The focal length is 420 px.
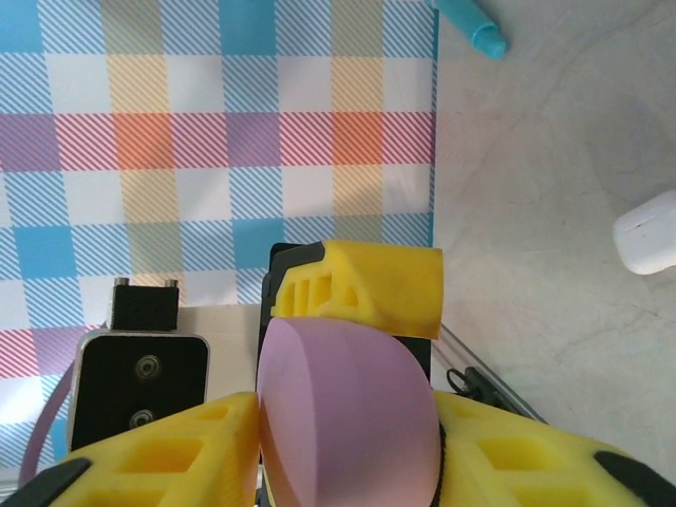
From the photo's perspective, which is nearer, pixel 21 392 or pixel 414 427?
pixel 414 427

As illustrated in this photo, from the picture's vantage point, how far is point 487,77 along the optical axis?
49.8 cm

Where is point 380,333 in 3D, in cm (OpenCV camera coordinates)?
(0.9, 1.5, 8.1)

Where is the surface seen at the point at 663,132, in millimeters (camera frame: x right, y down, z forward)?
(220, -82, 274)

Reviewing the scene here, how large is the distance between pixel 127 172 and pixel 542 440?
28.55 inches

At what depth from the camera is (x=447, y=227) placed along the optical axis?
0.640 meters

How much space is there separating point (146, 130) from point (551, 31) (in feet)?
1.886

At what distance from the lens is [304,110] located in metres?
0.688

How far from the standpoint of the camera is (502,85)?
18.39 inches

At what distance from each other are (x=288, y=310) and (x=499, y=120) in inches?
17.20

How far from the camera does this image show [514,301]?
1.517 feet

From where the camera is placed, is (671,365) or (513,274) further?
(513,274)

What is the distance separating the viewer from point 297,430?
70 millimetres

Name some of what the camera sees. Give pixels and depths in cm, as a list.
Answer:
- white rounded case (646, 232): 26.6 cm

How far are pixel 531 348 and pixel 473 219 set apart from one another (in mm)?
187

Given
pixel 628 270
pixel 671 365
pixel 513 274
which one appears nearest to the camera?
pixel 671 365

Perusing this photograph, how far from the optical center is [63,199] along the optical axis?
667mm

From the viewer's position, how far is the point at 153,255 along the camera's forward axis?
2.301 ft
